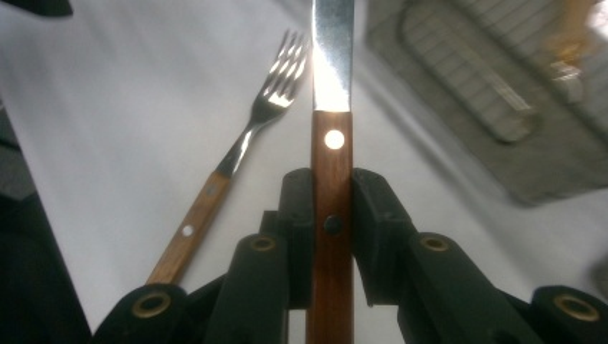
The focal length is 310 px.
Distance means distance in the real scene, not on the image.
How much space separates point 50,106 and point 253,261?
25.6 cm

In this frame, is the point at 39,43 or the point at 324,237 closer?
the point at 324,237

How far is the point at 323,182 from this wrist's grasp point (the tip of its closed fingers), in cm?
2.7

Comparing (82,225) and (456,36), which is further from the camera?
(82,225)

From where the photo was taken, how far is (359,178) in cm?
8.9

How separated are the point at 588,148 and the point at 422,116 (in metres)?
0.09

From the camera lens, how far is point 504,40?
197 mm

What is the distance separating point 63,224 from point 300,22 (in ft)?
0.70

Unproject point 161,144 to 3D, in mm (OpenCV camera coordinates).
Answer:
(-97, -19, 211)

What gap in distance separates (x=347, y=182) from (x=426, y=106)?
0.13 m

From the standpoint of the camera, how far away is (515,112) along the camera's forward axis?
130 mm

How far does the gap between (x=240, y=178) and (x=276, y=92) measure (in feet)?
0.21

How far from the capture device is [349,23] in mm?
86

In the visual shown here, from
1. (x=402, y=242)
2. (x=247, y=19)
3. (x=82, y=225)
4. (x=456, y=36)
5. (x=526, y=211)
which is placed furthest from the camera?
(x=247, y=19)

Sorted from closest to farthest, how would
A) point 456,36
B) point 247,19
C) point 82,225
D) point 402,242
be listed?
point 402,242, point 456,36, point 82,225, point 247,19

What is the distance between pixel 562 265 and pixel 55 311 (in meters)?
0.32

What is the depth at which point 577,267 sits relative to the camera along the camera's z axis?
160 millimetres

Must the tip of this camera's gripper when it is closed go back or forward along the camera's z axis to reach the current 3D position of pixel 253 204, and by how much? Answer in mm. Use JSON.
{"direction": "forward", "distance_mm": 80}

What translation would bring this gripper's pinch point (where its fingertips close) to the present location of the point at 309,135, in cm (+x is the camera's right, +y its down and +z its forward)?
(-0.5, -3.0, 8.7)

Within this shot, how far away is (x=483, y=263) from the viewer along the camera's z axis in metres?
0.17

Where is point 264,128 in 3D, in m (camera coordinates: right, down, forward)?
(-0.025, -0.029, 0.205)

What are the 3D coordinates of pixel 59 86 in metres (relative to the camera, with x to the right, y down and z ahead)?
(-0.186, -0.065, 0.236)

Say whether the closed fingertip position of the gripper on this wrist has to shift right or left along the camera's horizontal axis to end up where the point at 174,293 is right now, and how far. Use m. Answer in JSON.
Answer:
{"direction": "left", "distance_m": 0.033}

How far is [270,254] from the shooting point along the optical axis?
0.214 feet

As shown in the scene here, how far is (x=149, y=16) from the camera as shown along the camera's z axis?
244 millimetres

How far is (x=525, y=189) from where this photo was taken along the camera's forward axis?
0.15 m

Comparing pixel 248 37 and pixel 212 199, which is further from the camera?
pixel 248 37
